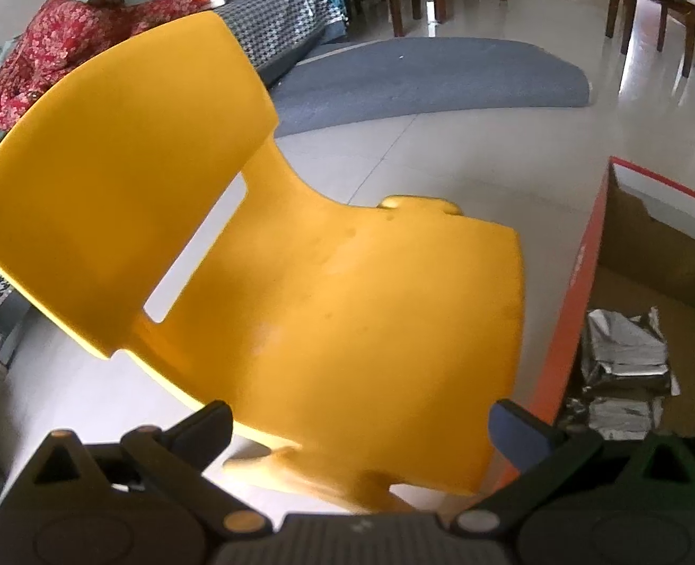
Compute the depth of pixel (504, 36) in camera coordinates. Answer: 141.7 cm
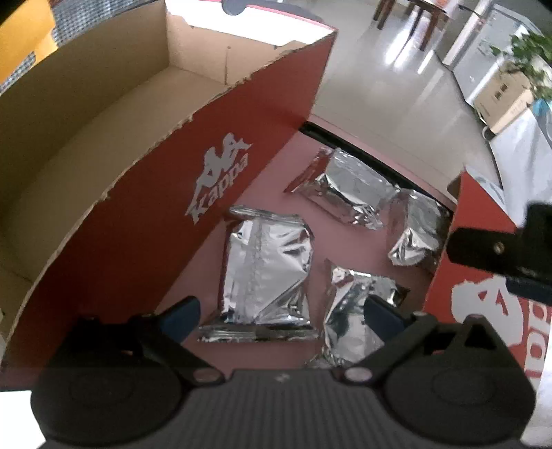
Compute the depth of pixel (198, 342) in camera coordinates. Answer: 16.5 cm
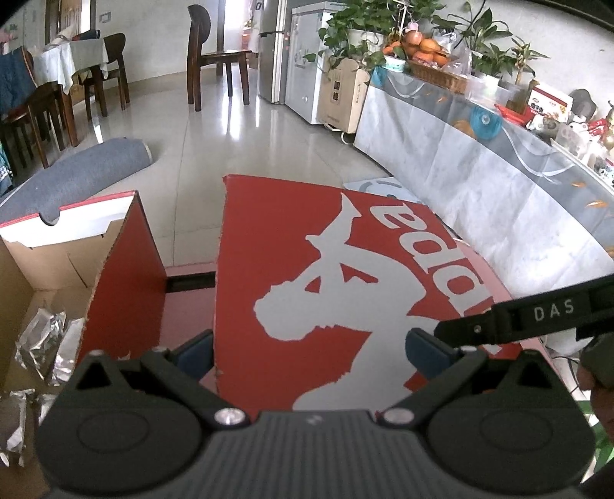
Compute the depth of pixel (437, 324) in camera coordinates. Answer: 16.9 cm
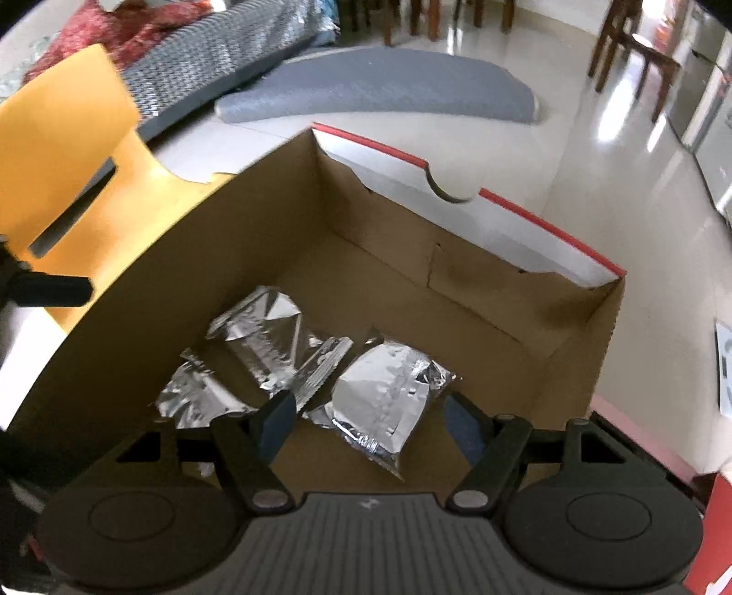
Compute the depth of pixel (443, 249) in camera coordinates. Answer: 23.5 cm
